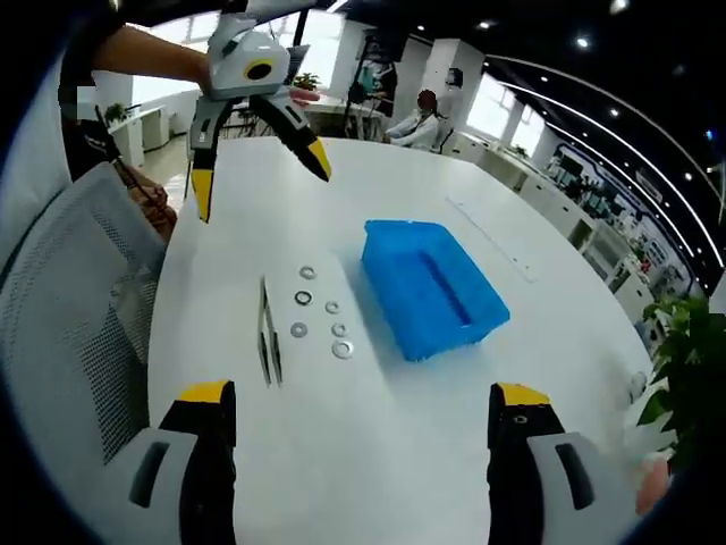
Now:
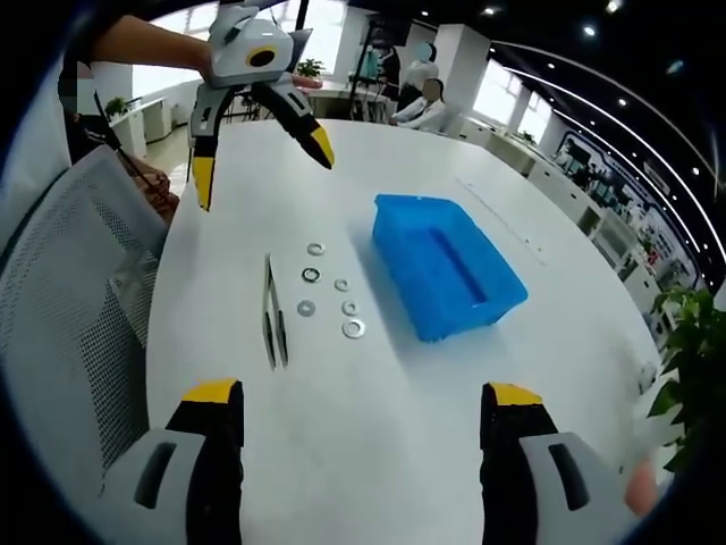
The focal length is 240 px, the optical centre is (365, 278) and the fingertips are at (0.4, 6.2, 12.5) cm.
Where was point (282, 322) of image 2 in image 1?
[276, 342]
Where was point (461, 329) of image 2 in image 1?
[445, 349]
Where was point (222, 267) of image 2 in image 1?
[219, 287]
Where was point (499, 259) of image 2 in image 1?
[484, 282]
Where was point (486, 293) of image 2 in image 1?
[470, 315]
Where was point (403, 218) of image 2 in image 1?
[392, 243]
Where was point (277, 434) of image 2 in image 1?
[272, 445]
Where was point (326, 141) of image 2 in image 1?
[322, 154]
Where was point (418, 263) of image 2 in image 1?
[405, 288]
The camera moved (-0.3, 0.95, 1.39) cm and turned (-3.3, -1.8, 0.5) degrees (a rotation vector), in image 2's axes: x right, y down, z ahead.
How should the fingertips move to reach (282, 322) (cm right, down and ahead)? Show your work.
Match in image 1: (276, 342)
Lens distortion: small
With the camera's turn undone = (276, 342) rotated by (3.3, 1.8, -0.5) degrees = (286, 328)
Disparity in y = 328 - 322 = 6 px, too small to triangulate
Depth ≈ 19.2 cm
Right of the camera ≈ -7.0 cm
Down from the camera ≈ 3.7 cm
Offset = (right, down, depth) - fingertips = (-7.0, 3.7, 19.2) - (0.4, 6.2, 12.5) = (-7.4, -2.5, 6.7) cm
Between the fingers? no
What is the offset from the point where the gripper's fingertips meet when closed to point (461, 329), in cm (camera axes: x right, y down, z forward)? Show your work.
Match in image 1: (445, 349)
Lens distortion: small
With the camera's turn undone = (445, 349) rotated by (3.3, 1.8, -0.5) degrees = (453, 334)
Disparity in x = 453 - 461 = -8 px, too small to triangulate
Depth ≈ 21.6 cm
Right of the camera ≈ 9.3 cm
Down from the camera ≈ 5.0 cm
Offset = (right, down, depth) - fingertips = (9.3, 5.0, 21.6) - (0.4, 6.2, 12.5) = (8.9, -1.2, 9.1) cm
Between the fingers? no
